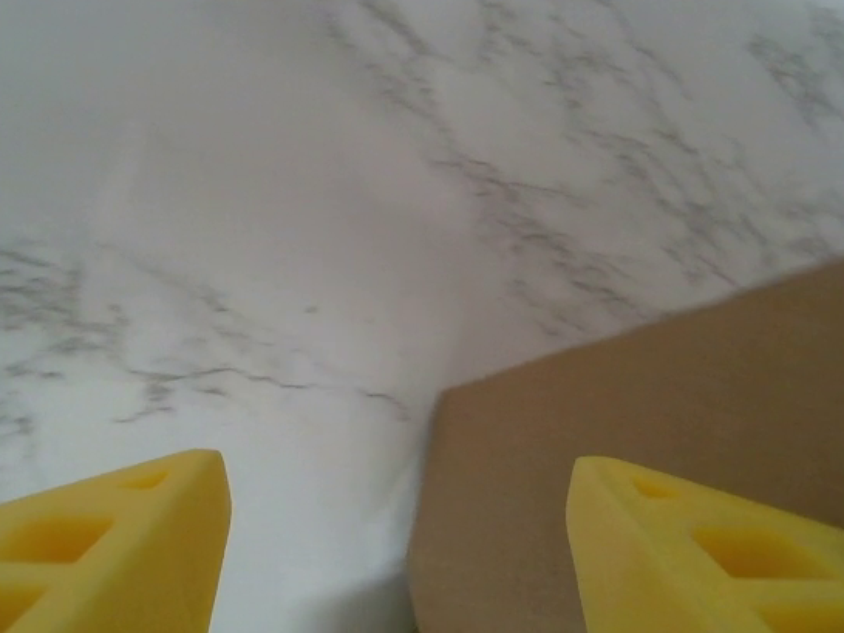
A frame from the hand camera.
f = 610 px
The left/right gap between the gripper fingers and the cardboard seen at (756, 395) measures 5.7 centimeters to the right.
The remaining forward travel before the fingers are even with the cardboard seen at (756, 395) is 0.8 centimeters.
